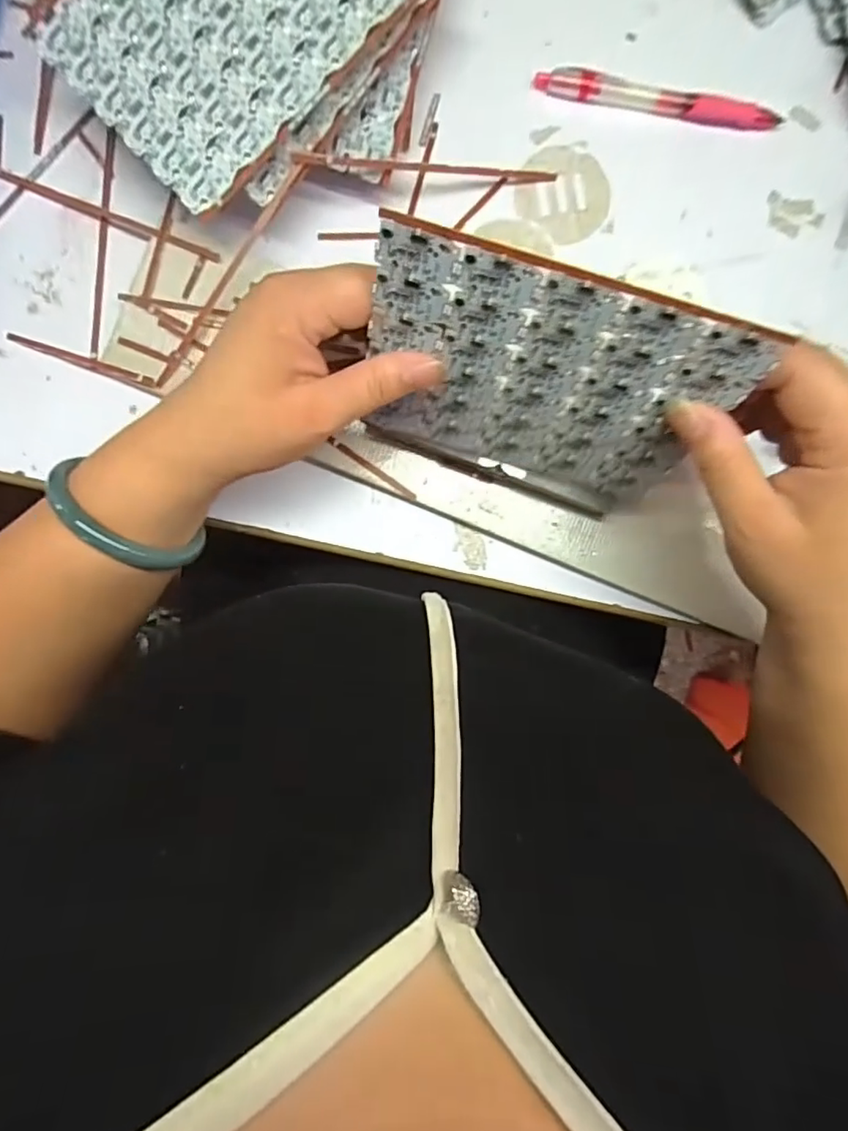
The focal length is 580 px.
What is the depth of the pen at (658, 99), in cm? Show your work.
Edge pixels: (534, 76), (781, 123)
True size across the view ≈ 14.2 cm
Apparent size = √((781 − 534)² + (123 − 76)²) = 251 px
Depth = focal length × true size ÷ apparent size = 580 × 14.2 ÷ 251 = 32.8 cm
